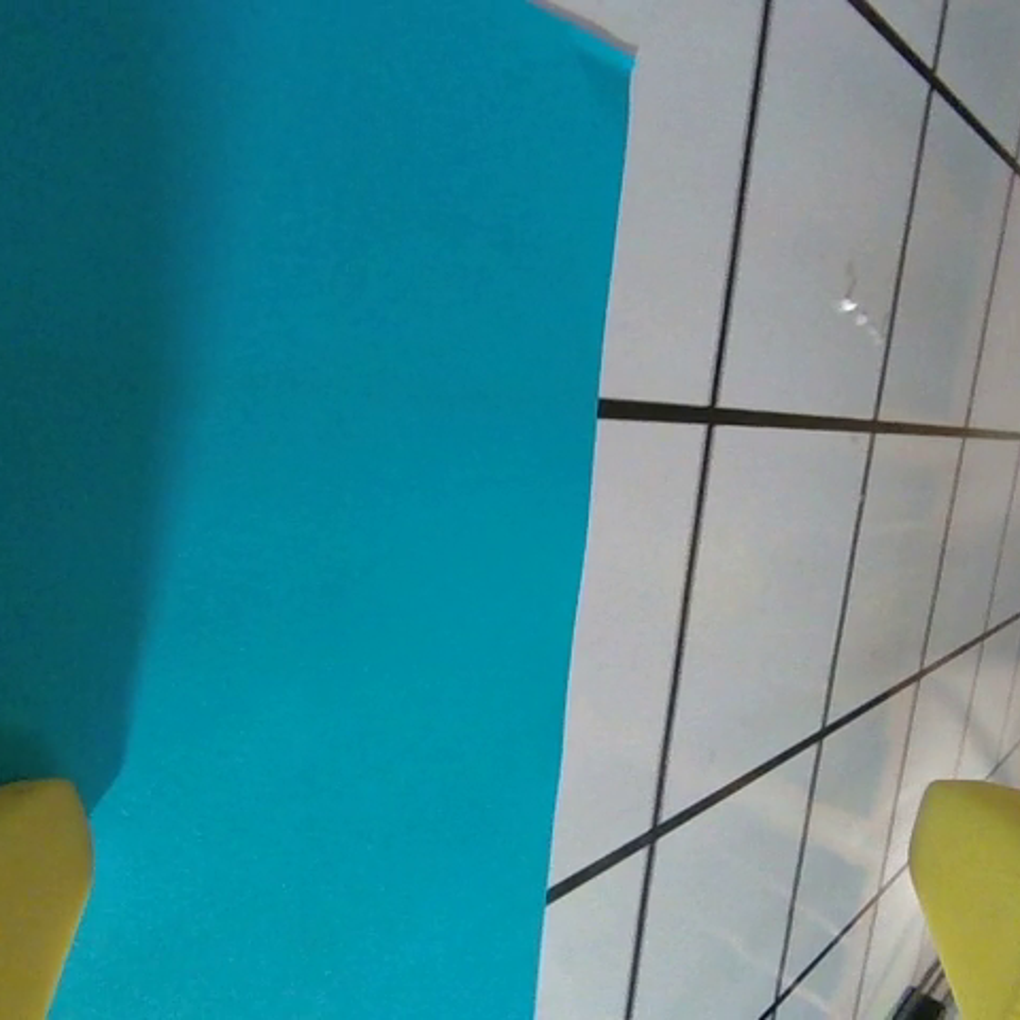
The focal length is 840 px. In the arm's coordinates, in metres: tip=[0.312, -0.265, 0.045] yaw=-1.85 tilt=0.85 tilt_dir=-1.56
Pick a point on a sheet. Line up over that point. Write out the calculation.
Sheet: at (234, 426)
Spot straight below the gripper: (300, 715)
Error right in the picture ~ -0.008 m
Error up in the picture ~ 0.041 m
Picture right, in the arm's axes = (cos(yaw), sin(yaw)) = (cos(-1.85), sin(-1.85)) = (-0.276, -0.961)
Picture up, in the arm's axes = (-sin(yaw), cos(yaw)) = (0.961, -0.276)
Move = error right * picture right + error up * picture up = -0.008 * (-0.276, -0.961) + 0.041 * (0.961, -0.276) = (0.042, -0.004) m
Target = tip + move = (0.312, -0.265) + (0.042, -0.004) = (0.354, -0.269) m
Distance to move = sqrt(0.042**2 + (-0.004)**2) = 0.042 m
Lined up to begin with (within 0.02 m)? 0.042 >= 0.02, so no
